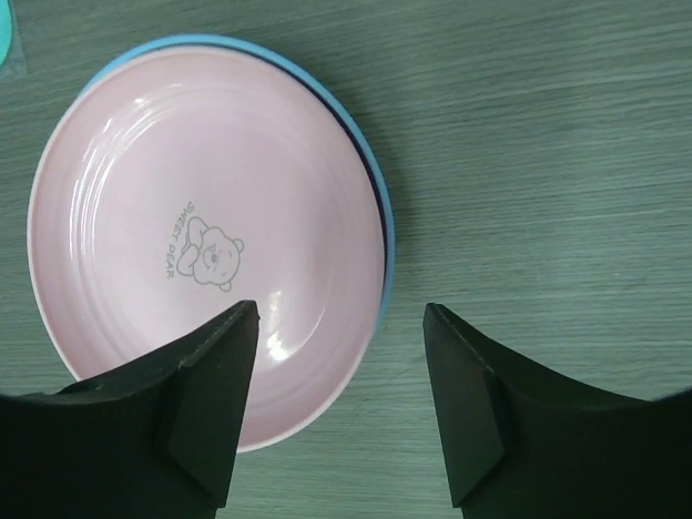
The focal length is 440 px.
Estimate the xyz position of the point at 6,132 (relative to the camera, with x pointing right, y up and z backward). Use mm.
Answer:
(-215, 80, -273)

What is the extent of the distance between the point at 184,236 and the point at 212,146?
5.2 cm

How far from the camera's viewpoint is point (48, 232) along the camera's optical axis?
236mm

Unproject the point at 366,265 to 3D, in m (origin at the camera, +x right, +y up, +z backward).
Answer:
(0.009, -0.003, -0.197)

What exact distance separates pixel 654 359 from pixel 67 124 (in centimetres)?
32.5

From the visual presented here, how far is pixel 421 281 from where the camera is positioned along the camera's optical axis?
0.238 metres

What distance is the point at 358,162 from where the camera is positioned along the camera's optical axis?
0.181m

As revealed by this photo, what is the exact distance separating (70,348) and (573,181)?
282 mm

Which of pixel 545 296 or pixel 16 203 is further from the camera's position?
pixel 16 203

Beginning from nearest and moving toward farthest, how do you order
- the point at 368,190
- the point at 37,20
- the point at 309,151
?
the point at 368,190 → the point at 309,151 → the point at 37,20

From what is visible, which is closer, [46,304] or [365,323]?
[365,323]

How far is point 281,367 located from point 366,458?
8.6cm

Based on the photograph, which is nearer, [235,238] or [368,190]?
[368,190]

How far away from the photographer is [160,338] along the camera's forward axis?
0.828ft

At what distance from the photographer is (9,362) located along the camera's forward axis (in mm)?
310

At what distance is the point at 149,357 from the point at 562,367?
0.702ft

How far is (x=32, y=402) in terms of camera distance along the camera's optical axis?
1.73 inches

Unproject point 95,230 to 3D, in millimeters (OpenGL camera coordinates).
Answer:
(-141, 17, -243)

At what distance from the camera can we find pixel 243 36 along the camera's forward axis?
23.1 centimetres

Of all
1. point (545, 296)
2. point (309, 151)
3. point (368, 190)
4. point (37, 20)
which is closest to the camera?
point (368, 190)

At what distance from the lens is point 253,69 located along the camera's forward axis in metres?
0.192

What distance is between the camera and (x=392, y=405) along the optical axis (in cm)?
25.6

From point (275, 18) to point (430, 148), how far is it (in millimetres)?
106
